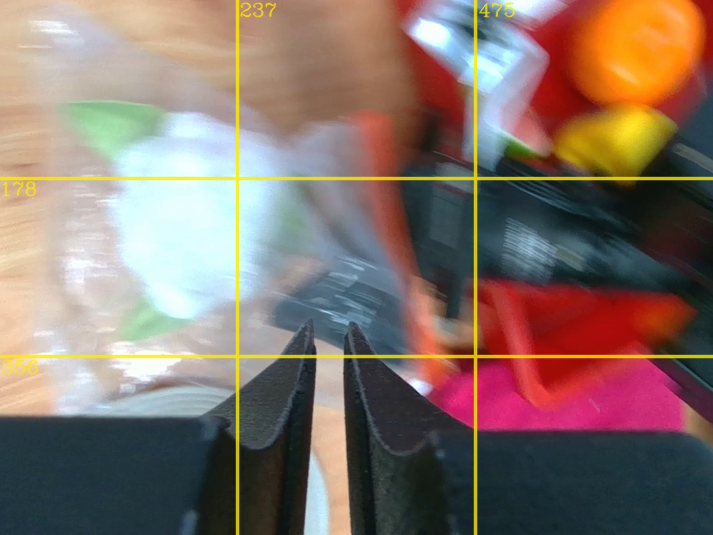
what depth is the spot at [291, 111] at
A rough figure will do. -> 337 mm.
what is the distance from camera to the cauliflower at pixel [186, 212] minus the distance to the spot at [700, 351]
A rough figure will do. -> 102 mm.
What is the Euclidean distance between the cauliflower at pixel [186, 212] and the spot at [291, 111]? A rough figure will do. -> 103 mm.
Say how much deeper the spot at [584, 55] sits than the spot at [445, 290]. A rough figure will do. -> 124 mm.
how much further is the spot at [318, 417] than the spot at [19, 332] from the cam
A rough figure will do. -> 71 mm.
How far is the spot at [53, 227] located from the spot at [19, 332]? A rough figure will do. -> 73 mm.
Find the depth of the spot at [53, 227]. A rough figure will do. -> 300 mm.
